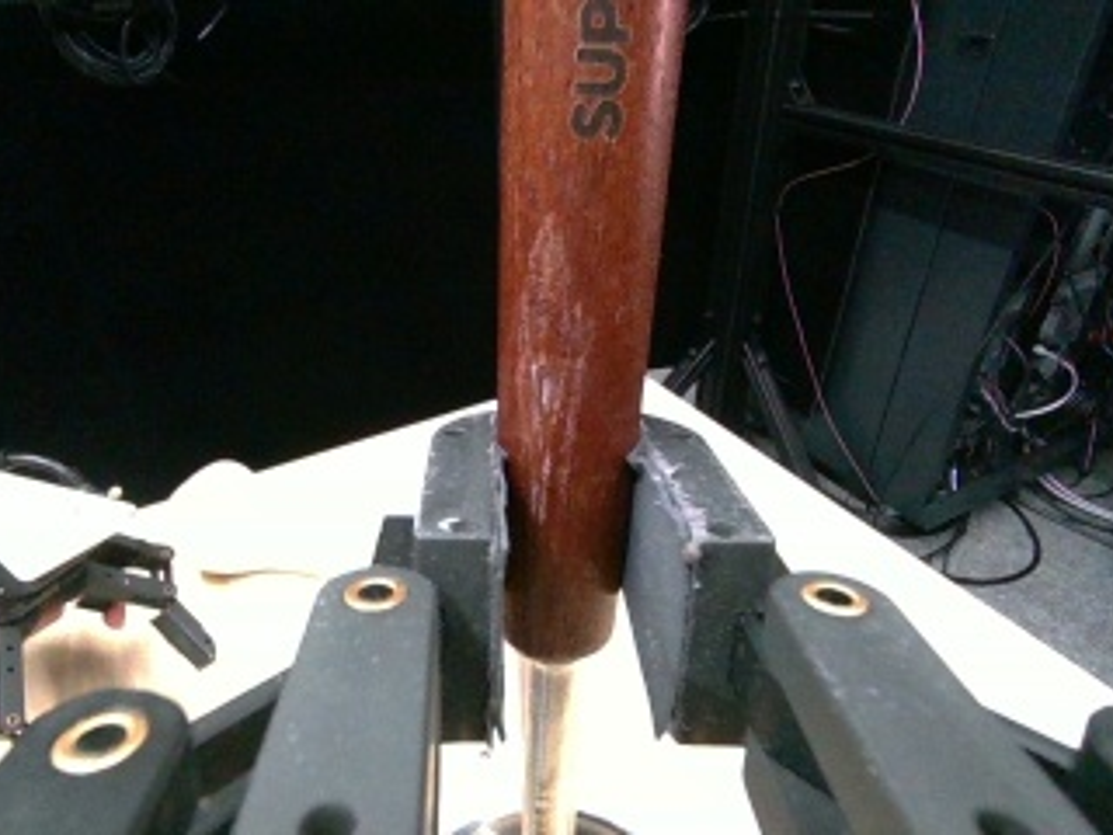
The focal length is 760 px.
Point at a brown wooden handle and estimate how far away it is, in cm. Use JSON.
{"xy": [593, 50], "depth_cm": 7.2}
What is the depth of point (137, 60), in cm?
93.4
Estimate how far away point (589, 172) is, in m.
0.076
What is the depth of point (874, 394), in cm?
139.1
